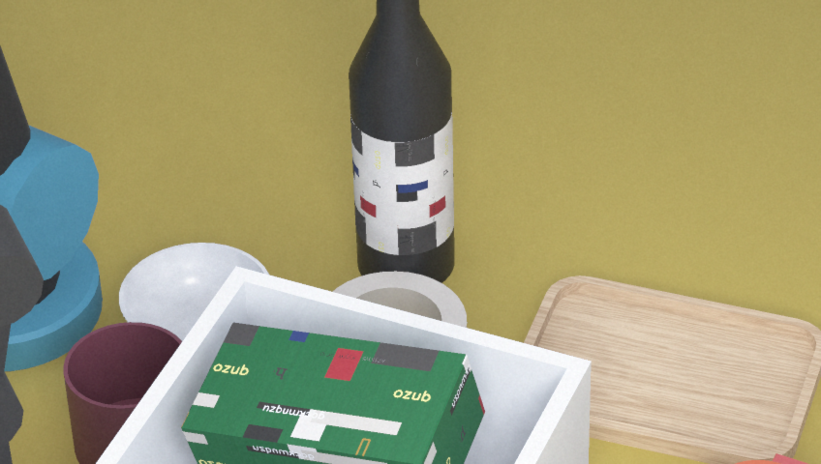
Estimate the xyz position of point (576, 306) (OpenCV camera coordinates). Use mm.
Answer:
(127, 57, 2131)

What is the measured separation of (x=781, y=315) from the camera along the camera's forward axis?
2102 mm

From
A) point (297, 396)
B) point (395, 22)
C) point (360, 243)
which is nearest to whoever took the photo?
point (297, 396)

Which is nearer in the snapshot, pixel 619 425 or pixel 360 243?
pixel 619 425

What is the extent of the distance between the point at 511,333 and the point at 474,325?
29 mm

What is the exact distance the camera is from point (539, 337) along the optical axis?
2.099 meters

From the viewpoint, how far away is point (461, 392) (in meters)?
1.784

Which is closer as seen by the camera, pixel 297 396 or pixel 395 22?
pixel 297 396

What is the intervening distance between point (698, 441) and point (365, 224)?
0.312 meters

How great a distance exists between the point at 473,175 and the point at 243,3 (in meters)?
0.314

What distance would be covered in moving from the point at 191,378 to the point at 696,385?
410mm

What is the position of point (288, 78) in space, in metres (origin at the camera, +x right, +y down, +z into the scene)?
(-0.104, -0.130, 2.364)

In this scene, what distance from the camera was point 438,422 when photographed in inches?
69.06

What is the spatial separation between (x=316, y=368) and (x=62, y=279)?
0.377 metres

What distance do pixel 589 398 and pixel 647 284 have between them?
0.308 meters

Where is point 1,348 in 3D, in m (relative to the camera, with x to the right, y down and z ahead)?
(-0.262, 0.075, 1.791)

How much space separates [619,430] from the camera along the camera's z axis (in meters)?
2.014

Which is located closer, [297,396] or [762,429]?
[297,396]

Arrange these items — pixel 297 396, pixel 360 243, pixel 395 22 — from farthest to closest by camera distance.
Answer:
1. pixel 360 243
2. pixel 395 22
3. pixel 297 396

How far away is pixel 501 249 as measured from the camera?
218.9 centimetres

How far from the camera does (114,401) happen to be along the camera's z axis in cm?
206.1

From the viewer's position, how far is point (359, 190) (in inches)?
83.04

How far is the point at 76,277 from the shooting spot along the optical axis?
2.122 m
